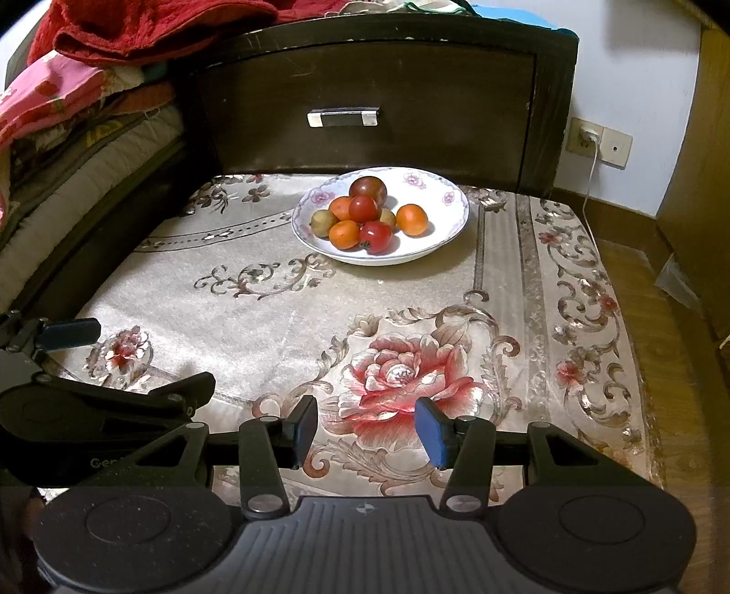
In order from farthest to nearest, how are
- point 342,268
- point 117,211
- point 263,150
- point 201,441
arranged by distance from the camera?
1. point 263,150
2. point 117,211
3. point 342,268
4. point 201,441

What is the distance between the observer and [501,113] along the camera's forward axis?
31.6 cm

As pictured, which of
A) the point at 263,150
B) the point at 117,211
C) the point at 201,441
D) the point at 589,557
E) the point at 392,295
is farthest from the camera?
the point at 263,150

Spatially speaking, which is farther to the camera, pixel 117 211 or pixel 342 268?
pixel 117 211

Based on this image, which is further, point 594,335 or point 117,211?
point 117,211

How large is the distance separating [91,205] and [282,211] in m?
0.266

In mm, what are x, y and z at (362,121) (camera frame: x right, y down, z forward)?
(-6, -241, 357)

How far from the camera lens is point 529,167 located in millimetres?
354

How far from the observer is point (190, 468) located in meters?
0.062

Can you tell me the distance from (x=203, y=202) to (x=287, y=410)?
37.3 cm

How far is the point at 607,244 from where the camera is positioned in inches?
28.92

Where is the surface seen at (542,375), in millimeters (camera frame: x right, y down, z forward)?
(127, 39, 221)

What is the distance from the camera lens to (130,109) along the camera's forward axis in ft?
1.045

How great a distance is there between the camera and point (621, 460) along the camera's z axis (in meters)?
0.168

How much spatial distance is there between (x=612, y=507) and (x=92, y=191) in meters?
0.518

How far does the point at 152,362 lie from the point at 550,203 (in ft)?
1.554

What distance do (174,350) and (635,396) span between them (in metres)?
0.388

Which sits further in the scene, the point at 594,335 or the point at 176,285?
the point at 176,285

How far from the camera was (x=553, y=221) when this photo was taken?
34.6 cm

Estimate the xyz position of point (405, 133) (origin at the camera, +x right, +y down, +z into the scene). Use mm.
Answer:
(47, -234, 372)

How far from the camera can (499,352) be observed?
0.240 m

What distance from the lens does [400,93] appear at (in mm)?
331

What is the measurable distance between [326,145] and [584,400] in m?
0.417
